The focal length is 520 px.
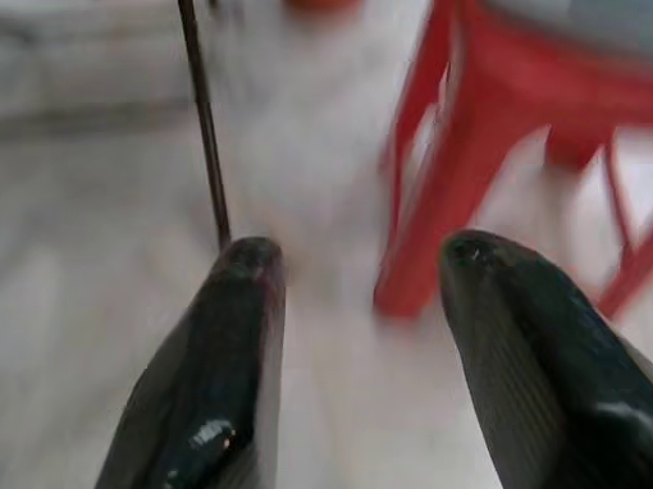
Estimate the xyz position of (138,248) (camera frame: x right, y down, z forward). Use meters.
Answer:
(-0.300, 0.006, 0.808)

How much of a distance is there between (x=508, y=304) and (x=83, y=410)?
796mm

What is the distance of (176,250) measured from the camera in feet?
2.652

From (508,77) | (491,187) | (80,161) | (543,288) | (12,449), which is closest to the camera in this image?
(543,288)

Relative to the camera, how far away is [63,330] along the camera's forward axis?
76.7 centimetres

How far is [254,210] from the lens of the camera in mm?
845

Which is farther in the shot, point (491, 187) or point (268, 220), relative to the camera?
point (268, 220)

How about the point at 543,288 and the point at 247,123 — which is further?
the point at 247,123

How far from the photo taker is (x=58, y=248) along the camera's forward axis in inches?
31.79

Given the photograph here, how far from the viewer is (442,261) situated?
98mm

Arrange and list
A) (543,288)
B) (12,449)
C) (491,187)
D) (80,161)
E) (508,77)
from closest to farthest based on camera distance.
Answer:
1. (543,288)
2. (508,77)
3. (491,187)
4. (12,449)
5. (80,161)

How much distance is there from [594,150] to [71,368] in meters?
0.888

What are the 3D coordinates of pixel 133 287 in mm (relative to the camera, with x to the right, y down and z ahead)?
(-300, 66, 787)

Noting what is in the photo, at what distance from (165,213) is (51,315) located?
23.3 cm

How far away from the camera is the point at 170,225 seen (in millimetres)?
824

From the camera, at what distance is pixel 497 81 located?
1.404 ft

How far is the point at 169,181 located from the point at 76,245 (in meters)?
0.180

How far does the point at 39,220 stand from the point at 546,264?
90.1cm

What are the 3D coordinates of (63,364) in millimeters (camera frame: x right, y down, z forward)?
(-393, 178, 753)

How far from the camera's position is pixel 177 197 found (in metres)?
0.844

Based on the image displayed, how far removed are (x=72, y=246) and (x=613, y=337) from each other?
86.7 centimetres

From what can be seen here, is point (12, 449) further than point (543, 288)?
Yes

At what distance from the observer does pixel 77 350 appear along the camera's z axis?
2.489 ft
